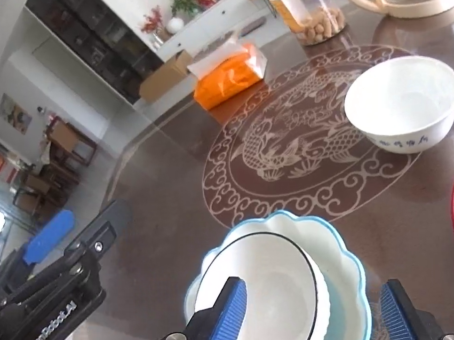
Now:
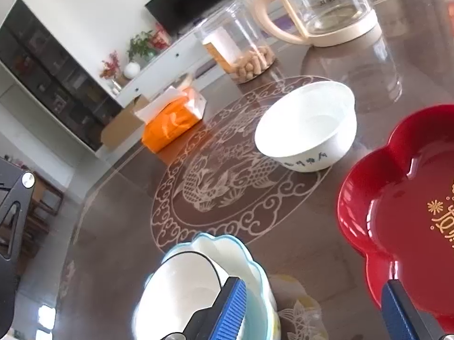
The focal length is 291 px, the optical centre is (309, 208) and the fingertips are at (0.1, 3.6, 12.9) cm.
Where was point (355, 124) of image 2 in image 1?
out of view
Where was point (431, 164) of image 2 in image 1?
out of view
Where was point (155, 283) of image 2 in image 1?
[216, 262]
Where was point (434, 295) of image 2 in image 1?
out of view
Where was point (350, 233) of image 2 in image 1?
out of view
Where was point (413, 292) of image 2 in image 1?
out of view
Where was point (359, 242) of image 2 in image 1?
out of view
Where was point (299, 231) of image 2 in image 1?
[386, 217]
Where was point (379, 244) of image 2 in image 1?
out of view
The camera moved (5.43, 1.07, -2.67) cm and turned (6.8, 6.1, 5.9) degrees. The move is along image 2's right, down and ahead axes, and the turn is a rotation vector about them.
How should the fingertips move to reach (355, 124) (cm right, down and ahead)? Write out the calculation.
In image 1: out of view, so can't triangulate
Depth ≈ 28.4 cm
Right of the camera ≈ 4.7 cm
Down from the camera ≈ -8.5 cm
Offset = (right, down, depth) − fingertips = (4.7, -8.5, 28.4) − (0.1, 3.6, 12.9) = (4.6, -12.1, 15.5) cm
Is that point where the fingertips would close? no
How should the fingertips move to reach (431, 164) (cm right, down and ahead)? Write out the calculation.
In image 1: out of view, so can't triangulate
Depth ≈ 22.8 cm
Right of the camera ≈ 10.2 cm
Down from the camera ≈ -3.7 cm
Offset = (right, down, depth) − fingertips = (10.2, -3.7, 22.8) − (0.1, 3.6, 12.9) = (10.1, -7.3, 9.9) cm
Is that point where the fingertips would close? no
